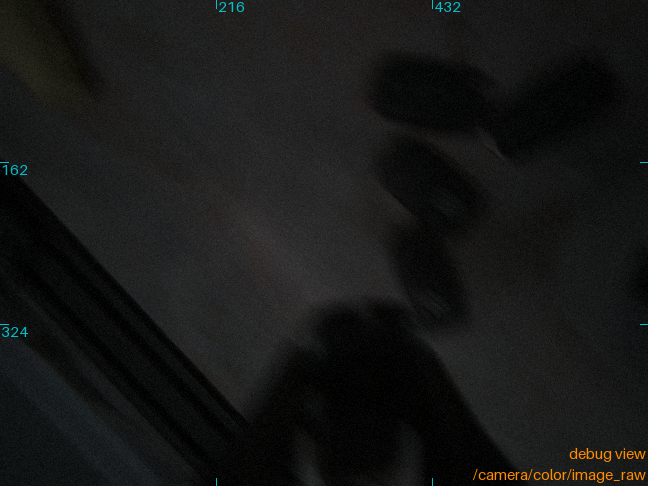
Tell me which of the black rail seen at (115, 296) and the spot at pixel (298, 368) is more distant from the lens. the black rail seen at (115, 296)
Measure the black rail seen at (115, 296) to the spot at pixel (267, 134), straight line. 159 mm
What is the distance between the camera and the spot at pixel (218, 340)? 205 mm
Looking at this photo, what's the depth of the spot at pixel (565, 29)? 152 mm
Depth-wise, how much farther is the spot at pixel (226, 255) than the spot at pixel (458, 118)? 46 mm
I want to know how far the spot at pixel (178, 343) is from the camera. 212 mm
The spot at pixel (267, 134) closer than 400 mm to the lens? yes
